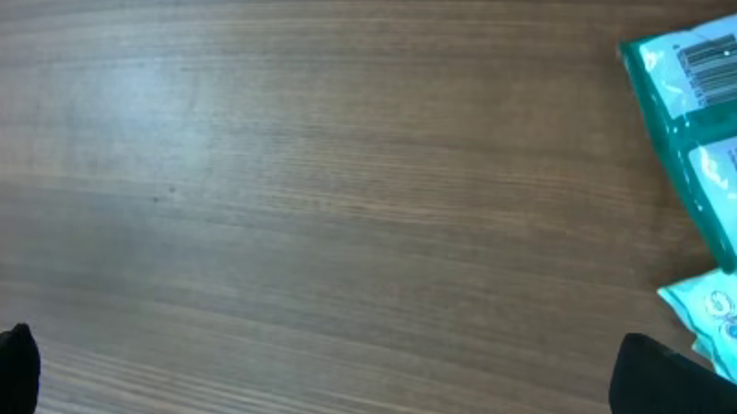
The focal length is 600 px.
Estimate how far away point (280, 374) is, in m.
0.410
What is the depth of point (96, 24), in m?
0.502
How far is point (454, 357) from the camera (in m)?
0.374
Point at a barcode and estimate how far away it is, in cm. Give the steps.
Pixel: (712, 63)
Endpoints: (707, 41), (726, 100)
Size in pixels = sqrt((726 - 707)^2 + (100 - 41)^2) = 62 px
Real size: about 3.5 cm
Distance = focal length * real size / size in pixels = 600 * 3.5 / 62 = 33.9 cm
